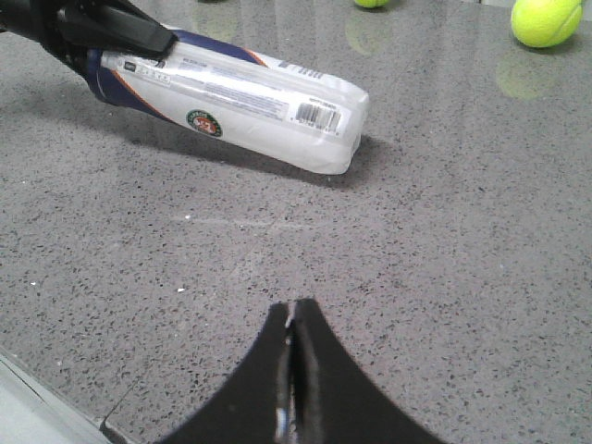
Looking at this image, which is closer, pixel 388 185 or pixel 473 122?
pixel 388 185

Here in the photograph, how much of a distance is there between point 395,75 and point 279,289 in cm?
29.0

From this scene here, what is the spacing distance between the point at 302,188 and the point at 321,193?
1.6 centimetres

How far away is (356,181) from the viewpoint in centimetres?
36.4

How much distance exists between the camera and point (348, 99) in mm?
327

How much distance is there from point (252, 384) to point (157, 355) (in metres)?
0.210

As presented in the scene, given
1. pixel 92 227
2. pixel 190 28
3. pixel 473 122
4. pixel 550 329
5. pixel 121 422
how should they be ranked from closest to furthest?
1. pixel 121 422
2. pixel 550 329
3. pixel 92 227
4. pixel 473 122
5. pixel 190 28

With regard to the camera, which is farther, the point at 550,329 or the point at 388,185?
the point at 388,185

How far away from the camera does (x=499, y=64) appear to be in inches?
19.00

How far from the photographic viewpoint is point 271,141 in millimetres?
342

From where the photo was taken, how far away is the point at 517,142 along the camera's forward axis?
1.280 feet

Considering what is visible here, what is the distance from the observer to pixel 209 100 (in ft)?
1.144

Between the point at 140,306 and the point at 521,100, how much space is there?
38.3 cm

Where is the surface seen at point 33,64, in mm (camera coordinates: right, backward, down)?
(-297, -527, -169)

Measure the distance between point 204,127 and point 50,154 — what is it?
153 mm

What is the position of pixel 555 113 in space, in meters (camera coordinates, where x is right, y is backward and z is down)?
(0.238, -0.417, -0.089)

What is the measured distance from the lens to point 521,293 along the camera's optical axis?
0.934ft

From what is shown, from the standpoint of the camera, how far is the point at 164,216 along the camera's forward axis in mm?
346

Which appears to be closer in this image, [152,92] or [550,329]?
[550,329]

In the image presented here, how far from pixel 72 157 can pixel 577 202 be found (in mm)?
410

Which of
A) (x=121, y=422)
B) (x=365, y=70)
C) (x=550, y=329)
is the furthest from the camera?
(x=365, y=70)

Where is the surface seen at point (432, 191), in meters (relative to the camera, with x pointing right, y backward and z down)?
(0.108, -0.352, -0.015)

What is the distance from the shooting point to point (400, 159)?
1.250 feet
